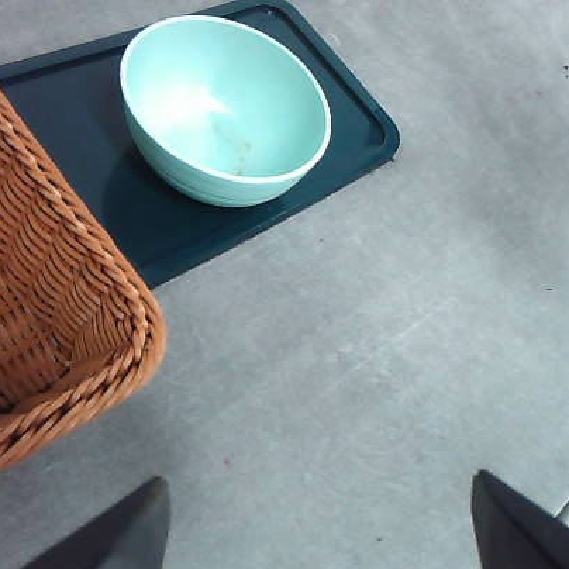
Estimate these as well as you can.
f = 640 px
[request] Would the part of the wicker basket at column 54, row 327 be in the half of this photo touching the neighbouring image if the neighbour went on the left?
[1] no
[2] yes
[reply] 2
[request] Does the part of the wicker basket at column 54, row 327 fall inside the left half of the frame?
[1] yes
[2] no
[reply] 1
